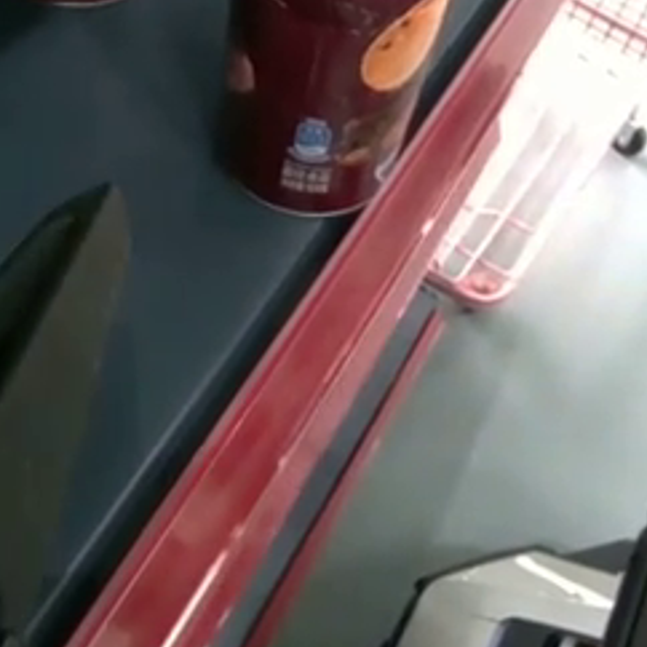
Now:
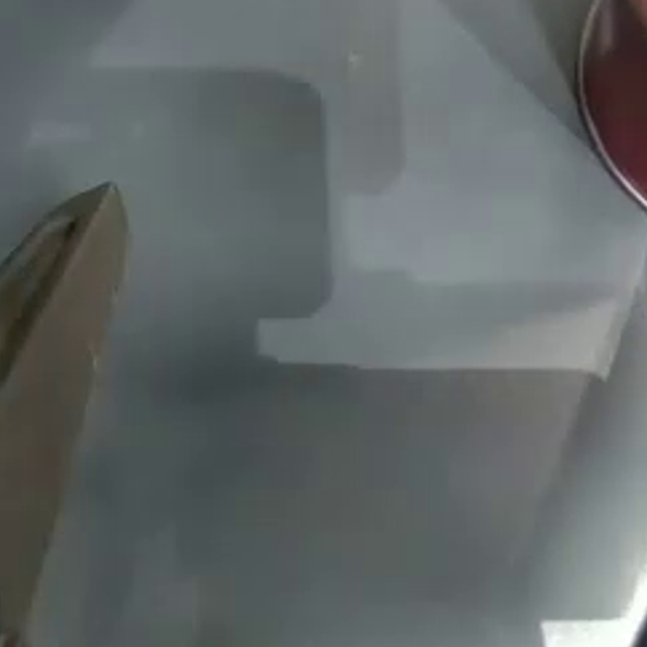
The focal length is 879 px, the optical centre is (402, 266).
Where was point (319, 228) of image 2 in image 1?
[67, 186]
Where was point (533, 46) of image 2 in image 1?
[193, 118]
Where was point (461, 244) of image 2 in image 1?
[143, 199]
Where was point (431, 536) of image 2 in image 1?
[108, 325]
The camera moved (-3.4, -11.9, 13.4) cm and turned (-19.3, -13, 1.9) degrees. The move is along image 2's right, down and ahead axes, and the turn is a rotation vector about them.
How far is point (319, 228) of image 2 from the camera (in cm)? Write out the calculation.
Match in image 1: (67, 186)
Lens distortion: small
Without the rotation = (67, 186) rotated by (19.3, 13, -1.9) degrees = (256, -112)
Parallax in y = -112 − 228 = -340 px
Pixels from centre = -112 − 266 = -378 px
Depth = (focal length × move down − pixels from centre × move ahead) ÷ parallax = (879 × (-11.9) − (-378) × 13.4) ÷ (-340) = (-10460.1 − (-5065.2)) ÷ (-340) = -5394.9 ÷ (-340) = 15.9 cm
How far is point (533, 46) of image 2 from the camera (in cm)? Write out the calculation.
Match in image 1: (193, 118)
Lens distortion: small
Without the rotation = (193, 118) rotated by (19.3, 13, -1.9) degrees = (375, -205)
Parallax in y = -205 − 46 = -251 px
Pixels from centre = -205 − 266 = -471 px
Depth = (focal length × move down − pixels from centre × move ahead) ÷ parallax = (879 × (-11.9) − (-471) × 13.4) ÷ (-251) = (-10460.1 − (-6311.4)) ÷ (-251) = -4148.7 ÷ (-251) = 16.5 cm
